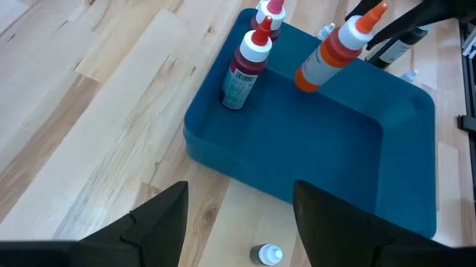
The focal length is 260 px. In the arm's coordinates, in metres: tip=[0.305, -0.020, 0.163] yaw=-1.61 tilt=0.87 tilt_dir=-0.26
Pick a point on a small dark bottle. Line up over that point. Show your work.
Small dark bottle: pixel (388, 51)
Spot straight below the gripper: (186, 247)
Error right in the image ≈ 0.269 m
Error up in the image ≈ 0.268 m
Image right, in the arm's axes = (cos(yaw), sin(yaw)) = (cos(-1.61), sin(-1.61)) = (-0.039, -0.999)
Image up, in the arm's axes = (-sin(yaw), cos(yaw)) = (0.999, -0.039)
Move = error right × image right + error up × image up = 0.269 × (-0.039, -0.999) + 0.268 × (0.999, -0.039) = (0.257, -0.279) m
Target = tip + move = (0.305, -0.020) + (0.257, -0.279) = (0.562, -0.299) m
Distance to move = √(0.257² + (-0.279)²) = 0.379 m
Lined up already (within 0.02 m)? 0.379 ≥ 0.02, so no
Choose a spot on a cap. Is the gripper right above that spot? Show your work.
Cap: pixel (269, 251)
Spot straight below the gripper: (186, 247)
Error right in the image ≈ 0.067 m
Error up in the image ≈ -0.006 m
Image right, in the arm's axes = (cos(yaw), sin(yaw)) = (cos(-1.61), sin(-1.61)) = (-0.039, -0.999)
Image up, in the arm's axes = (-sin(yaw), cos(yaw)) = (0.999, -0.039)
Move = error right × image right + error up × image up = 0.067 × (-0.039, -0.999) + (-0.006) × (0.999, -0.039) = (-0.009, -0.067) m
Target = tip + move = (0.305, -0.020) + (-0.009, -0.067) = (0.296, -0.087) m
Distance to move = √((-0.009)² + (-0.067)²) = 0.068 m
Lined up (within 0.02 m)? 0.068 ≥ 0.02, so no
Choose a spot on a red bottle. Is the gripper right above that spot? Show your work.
Red bottle: pixel (248, 65)
Spot straight below the gripper: (186, 247)
Error right in the image ≈ 0.037 m
Error up in the image ≈ 0.156 m
Image right, in the arm's axes = (cos(yaw), sin(yaw)) = (cos(-1.61), sin(-1.61)) = (-0.039, -0.999)
Image up, in the arm's axes = (-sin(yaw), cos(yaw)) = (0.999, -0.039)
Move = error right × image right + error up × image up = 0.037 × (-0.039, -0.999) + 0.156 × (0.999, -0.039) = (0.154, -0.043) m
Target = tip + move = (0.305, -0.020) + (0.154, -0.043) = (0.459, -0.063) m
Distance to move = √(0.154² + (-0.043)²) = 0.160 m
Lined up (within 0.02 m)? 0.160 ≥ 0.02, so no
